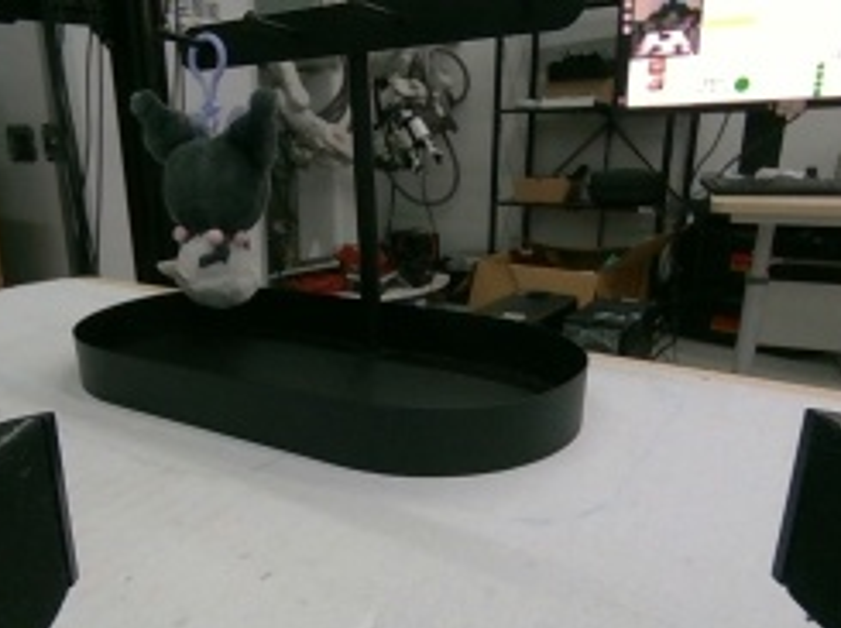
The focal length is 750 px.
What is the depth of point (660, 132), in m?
2.940
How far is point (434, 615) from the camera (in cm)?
22.1
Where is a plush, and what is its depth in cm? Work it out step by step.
Location: (214, 163)
Opposite edges: (204, 125), (204, 303)
Size in pixels = 303 − 125 = 178 px
True size ≈ 10.8 cm
Distance from the camera = focal length × true size ÷ size in pixels = 750 × 10.8 ÷ 178 = 45.5 cm
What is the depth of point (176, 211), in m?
0.450
